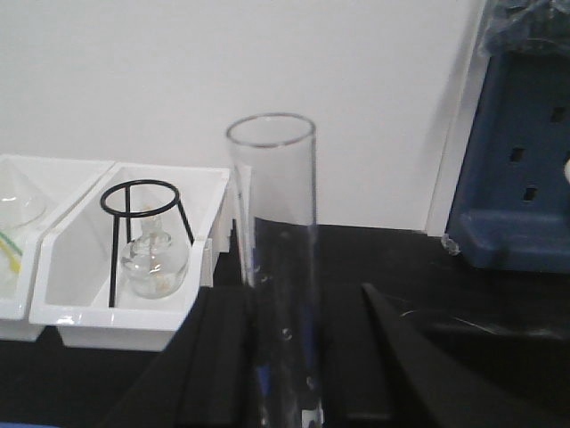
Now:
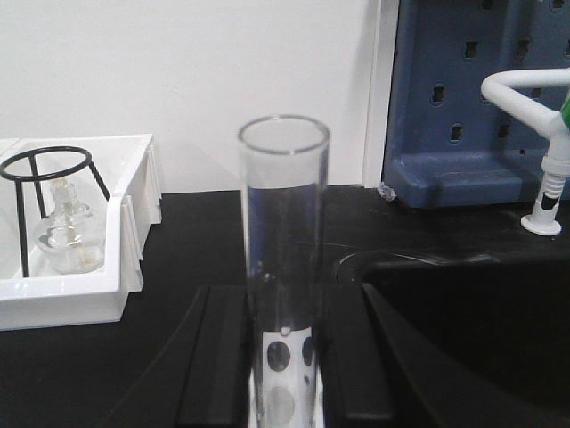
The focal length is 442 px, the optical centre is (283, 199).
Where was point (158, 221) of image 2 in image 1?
[227, 250]
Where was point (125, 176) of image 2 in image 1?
[207, 216]
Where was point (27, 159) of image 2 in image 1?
[123, 190]
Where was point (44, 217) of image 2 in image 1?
[129, 241]
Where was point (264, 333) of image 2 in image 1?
moved
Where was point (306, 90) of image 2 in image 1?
[381, 137]
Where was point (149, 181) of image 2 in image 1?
[223, 213]
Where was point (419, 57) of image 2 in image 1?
[502, 118]
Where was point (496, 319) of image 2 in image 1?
[549, 393]
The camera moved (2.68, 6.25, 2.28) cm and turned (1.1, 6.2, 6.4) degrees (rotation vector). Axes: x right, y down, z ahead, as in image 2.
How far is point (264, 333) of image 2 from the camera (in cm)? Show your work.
Match in image 1: it moved, so can't triangulate
Depth ≈ 10.1 cm
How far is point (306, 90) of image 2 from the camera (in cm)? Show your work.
Match in image 1: (381, 137)
Lens distortion: small
Corrected for the turn = (381, 137) rotated by (-1.1, -6.2, -6.4) degrees = (325, 139)
Parallax in y = 139 - 90 = 49 px
Pixels from centre = 139 - 199 = -60 px
Depth = (focal length · move down - pixels from centre · move ahead) / parallax = (442 · 6.25 - (-60) · 2.28) / 49 = (2762.5 - (-136.8)) / 49 = 2899.3 / 49 = 59.2 cm
